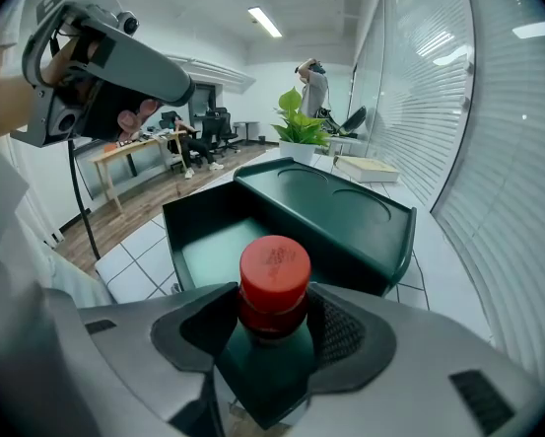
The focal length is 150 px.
What distance is the small bottle from the camera at? Tell me briefly. It may not be in the frame, in which case answer 'none'.
The depth of the small bottle is 60 mm.

How far is it from point (394, 219) over to point (383, 219)? Tell me briefly.
distance from point (394, 219) to point (383, 219) is roughly 17 mm

